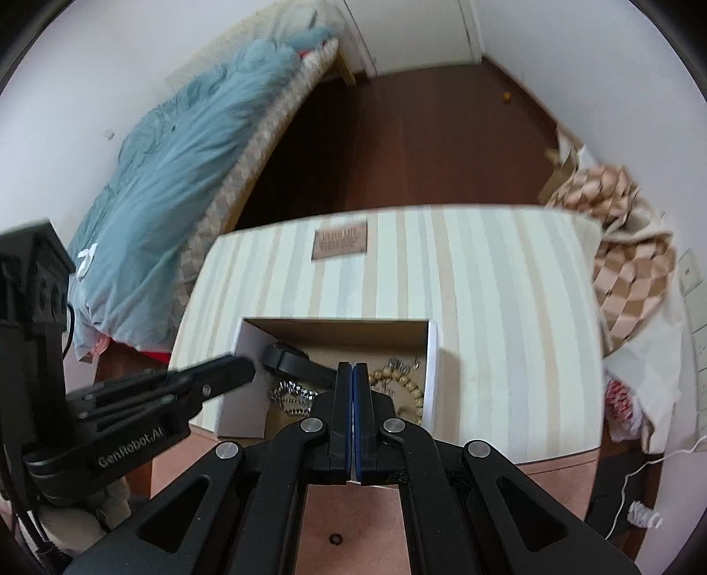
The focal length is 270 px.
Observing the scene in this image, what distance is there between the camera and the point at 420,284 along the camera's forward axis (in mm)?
277

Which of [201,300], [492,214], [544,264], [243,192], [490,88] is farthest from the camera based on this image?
[490,88]

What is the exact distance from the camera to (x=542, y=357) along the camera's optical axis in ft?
0.661

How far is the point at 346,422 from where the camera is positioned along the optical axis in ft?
0.277

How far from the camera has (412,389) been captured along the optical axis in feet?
0.752

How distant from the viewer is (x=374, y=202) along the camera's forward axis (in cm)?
97.8

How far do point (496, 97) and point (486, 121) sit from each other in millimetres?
333

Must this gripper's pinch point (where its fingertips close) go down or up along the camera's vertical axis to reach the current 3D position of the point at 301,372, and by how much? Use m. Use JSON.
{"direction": "down", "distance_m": 0.027}

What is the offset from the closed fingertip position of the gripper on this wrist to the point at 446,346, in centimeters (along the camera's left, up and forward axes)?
(-8.7, -0.7, 11.2)

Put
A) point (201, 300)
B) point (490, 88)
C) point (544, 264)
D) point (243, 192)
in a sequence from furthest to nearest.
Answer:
point (490, 88), point (243, 192), point (201, 300), point (544, 264)

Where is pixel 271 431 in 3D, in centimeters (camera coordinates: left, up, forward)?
(8.7, -14.1, 26.1)

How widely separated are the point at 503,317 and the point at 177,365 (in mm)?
447

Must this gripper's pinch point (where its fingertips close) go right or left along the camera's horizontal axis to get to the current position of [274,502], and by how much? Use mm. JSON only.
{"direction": "left", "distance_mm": 19}

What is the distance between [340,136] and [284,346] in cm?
137.3

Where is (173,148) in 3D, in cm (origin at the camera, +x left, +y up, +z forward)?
(45.8, 39.1, 51.1)

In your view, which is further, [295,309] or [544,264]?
[295,309]

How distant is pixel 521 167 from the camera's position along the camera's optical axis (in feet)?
2.686

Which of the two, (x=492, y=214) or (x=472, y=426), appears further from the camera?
(x=492, y=214)

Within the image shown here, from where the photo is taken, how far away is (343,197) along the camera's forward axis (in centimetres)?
104.5

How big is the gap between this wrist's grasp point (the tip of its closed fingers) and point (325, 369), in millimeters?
116

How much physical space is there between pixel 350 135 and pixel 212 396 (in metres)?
1.458

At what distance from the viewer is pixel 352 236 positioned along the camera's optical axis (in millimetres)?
336

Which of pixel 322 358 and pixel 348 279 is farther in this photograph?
pixel 348 279

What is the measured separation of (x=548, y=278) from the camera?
22.7 cm

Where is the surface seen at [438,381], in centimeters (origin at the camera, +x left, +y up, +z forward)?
(-7.8, -7.2, 23.0)

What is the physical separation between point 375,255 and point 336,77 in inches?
86.14

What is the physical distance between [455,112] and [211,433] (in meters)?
1.556
